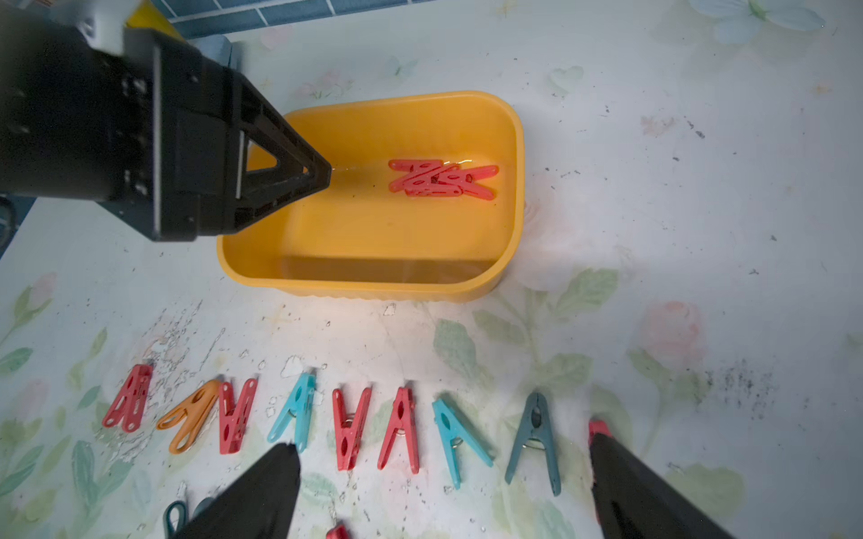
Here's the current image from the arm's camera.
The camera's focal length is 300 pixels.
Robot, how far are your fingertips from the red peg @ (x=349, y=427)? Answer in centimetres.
16.6 cm
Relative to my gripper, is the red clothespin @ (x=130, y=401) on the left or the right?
left
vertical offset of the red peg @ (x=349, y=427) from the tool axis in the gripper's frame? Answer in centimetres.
11.3 cm down
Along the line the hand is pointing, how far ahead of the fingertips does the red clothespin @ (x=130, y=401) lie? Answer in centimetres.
14.0 cm
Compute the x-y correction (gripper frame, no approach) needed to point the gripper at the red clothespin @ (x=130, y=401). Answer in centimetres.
28.6 cm left and 13.2 cm down
